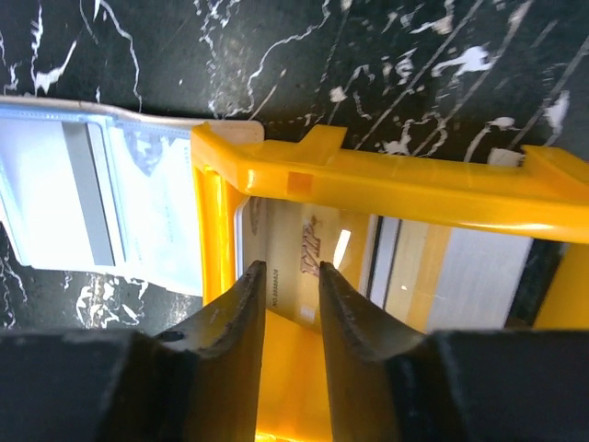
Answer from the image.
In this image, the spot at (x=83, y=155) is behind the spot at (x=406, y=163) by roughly 1.2 inches.
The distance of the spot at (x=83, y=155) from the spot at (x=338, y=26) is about 5.6 inches.
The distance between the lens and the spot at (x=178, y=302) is 9.1 inches.
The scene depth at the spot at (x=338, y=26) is 5.9 inches.
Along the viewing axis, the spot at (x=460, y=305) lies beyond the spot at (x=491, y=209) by 2.8 inches.
